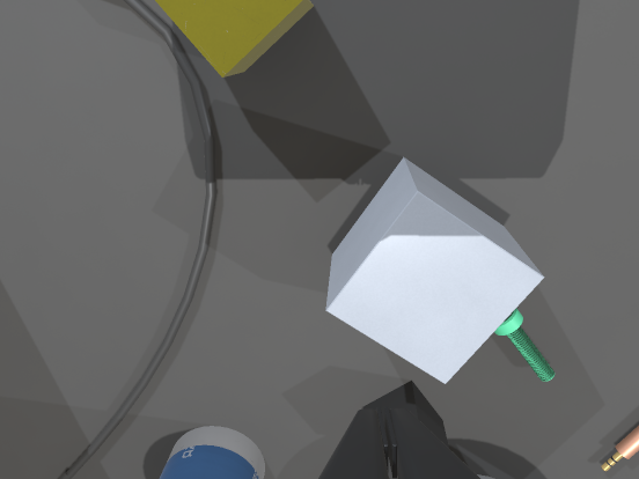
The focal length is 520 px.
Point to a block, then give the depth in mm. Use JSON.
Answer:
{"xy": [427, 273], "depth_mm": 190}

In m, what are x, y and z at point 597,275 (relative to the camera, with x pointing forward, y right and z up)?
(0.246, 0.132, -0.017)

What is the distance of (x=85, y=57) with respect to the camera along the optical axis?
0.226 meters

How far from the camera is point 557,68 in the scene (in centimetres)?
21.5

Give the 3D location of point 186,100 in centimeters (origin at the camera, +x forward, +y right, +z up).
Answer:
(23.0, -5.8, 6.1)

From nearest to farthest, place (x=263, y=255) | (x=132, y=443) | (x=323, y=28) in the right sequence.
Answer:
(x=323, y=28)
(x=263, y=255)
(x=132, y=443)

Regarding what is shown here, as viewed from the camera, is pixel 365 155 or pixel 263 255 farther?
pixel 263 255

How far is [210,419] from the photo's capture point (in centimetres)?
29.1

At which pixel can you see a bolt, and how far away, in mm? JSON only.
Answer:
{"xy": [524, 345], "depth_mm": 249}

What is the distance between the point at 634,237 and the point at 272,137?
0.171 metres

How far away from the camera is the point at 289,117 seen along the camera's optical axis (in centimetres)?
23.0

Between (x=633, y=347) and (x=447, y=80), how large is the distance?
163 mm

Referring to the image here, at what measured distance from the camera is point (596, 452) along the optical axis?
0.282 metres

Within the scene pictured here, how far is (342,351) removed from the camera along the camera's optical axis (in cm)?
27.0

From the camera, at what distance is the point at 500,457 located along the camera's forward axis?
0.287m

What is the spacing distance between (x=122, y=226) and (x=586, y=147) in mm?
215

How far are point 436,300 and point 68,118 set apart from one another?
17.9 cm

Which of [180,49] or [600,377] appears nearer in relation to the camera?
[180,49]

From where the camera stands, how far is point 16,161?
24.5 centimetres
